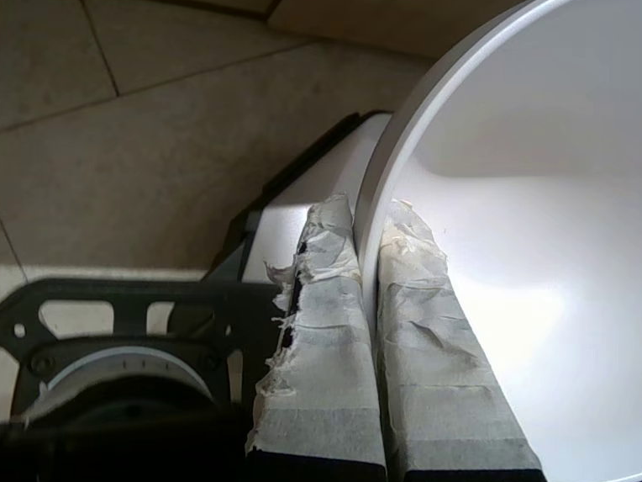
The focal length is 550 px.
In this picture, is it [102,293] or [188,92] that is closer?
[102,293]

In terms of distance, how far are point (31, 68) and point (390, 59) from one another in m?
0.48

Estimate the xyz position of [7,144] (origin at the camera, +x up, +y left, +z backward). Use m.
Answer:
(0.116, 0.376, -0.652)

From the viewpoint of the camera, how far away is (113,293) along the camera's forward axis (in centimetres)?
27.1

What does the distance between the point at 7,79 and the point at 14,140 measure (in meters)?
0.07

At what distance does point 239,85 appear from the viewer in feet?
2.44

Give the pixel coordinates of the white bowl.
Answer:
(620, 218)

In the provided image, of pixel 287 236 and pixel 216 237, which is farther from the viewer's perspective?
pixel 216 237

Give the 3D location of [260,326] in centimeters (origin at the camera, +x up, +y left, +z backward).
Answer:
(-4.6, 3.3, -29.2)

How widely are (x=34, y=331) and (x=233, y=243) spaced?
12.09 inches

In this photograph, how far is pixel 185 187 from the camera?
0.72 meters

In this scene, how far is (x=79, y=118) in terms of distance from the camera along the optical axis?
678mm

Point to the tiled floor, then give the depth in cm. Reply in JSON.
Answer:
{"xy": [116, 150], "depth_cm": 69.4}

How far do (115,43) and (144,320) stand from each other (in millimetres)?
530

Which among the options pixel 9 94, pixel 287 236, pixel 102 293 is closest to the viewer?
pixel 102 293

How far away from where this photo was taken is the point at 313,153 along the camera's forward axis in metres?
0.56

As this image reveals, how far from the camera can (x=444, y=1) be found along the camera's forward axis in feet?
2.02

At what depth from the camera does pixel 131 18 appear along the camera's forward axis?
694 mm

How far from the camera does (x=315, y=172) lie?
539mm
